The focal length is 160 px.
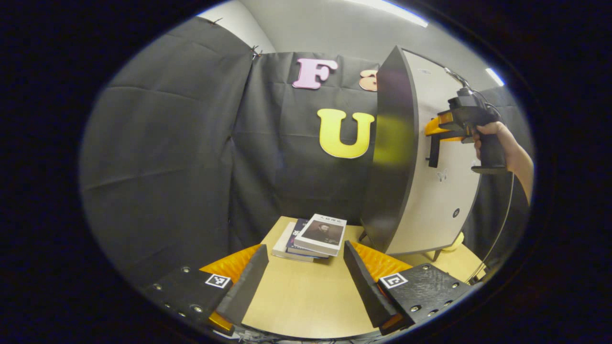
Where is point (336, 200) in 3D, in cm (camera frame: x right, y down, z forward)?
(5.0, 4.9, 24.1)

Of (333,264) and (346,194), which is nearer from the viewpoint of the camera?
(333,264)

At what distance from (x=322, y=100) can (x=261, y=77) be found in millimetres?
130

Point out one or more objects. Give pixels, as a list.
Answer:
- small cabinet [392, 157]
- wooden table [306, 296]

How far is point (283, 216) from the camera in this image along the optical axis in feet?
0.816

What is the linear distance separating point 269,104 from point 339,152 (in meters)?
0.148

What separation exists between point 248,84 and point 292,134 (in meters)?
0.145

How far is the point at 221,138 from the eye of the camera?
203 mm

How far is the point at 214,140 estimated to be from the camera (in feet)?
0.624

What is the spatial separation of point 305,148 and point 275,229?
0.144 meters

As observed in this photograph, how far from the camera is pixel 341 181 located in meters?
0.237

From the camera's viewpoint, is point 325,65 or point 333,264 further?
point 325,65

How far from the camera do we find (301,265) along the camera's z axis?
0.128 m

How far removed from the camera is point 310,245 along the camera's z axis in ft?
0.417

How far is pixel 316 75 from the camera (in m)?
0.226

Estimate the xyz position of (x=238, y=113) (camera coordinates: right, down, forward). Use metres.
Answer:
(-0.117, -0.120, 0.228)

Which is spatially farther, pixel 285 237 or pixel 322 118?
pixel 322 118

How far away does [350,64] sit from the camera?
0.221m
